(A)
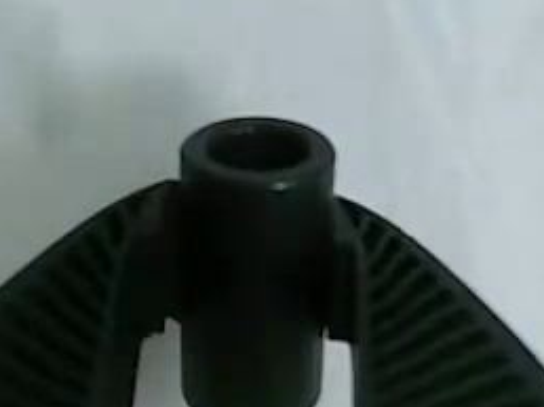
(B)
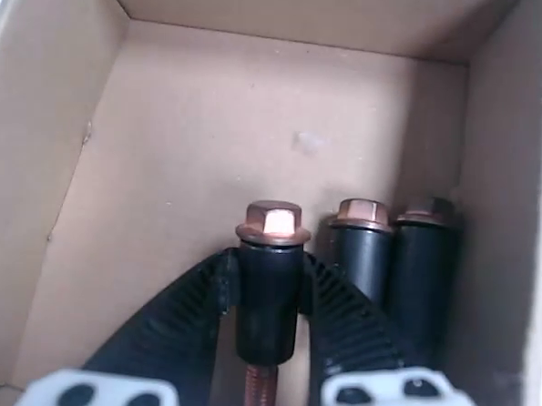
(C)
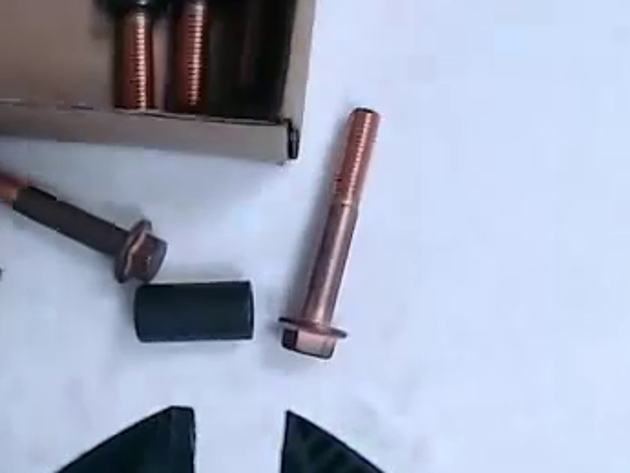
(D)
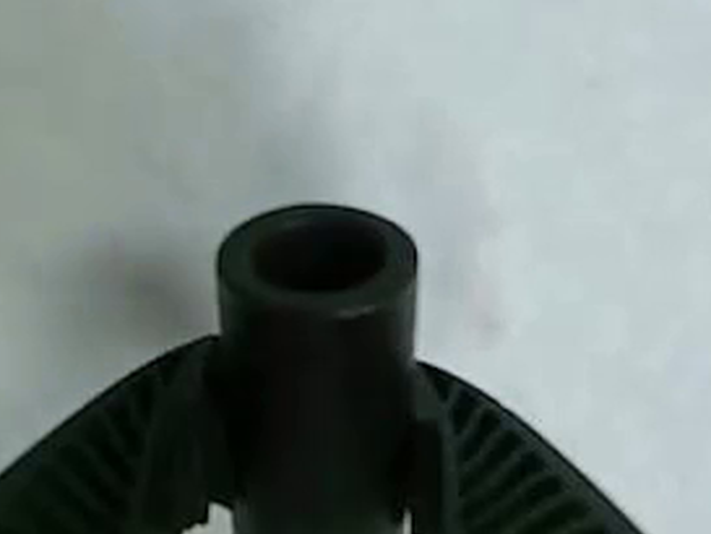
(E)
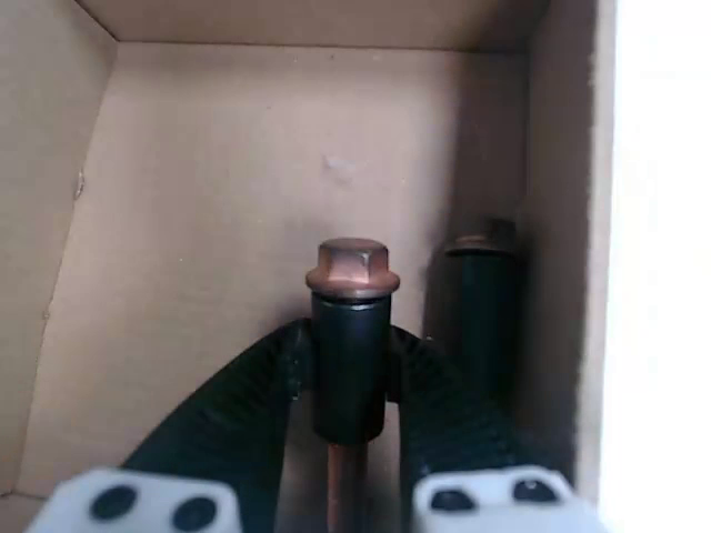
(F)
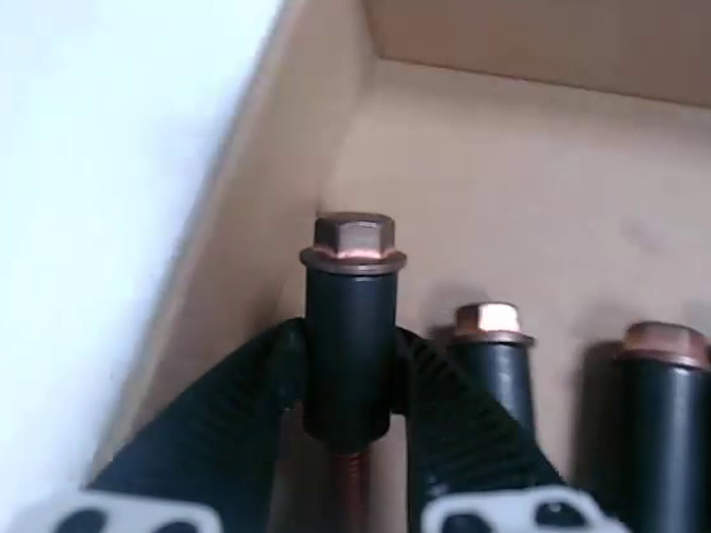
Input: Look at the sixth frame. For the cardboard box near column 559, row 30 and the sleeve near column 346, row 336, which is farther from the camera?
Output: cardboard box
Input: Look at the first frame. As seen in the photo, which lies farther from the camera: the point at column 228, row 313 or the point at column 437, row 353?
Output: point at column 228, row 313
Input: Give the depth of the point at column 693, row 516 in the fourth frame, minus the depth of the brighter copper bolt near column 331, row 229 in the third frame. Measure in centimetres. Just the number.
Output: -9.9
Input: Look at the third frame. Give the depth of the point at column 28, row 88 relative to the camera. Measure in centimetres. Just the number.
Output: 26.0
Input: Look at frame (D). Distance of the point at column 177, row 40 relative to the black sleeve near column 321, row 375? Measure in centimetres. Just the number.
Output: 4.5
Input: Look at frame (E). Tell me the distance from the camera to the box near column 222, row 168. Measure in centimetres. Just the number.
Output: 16.2
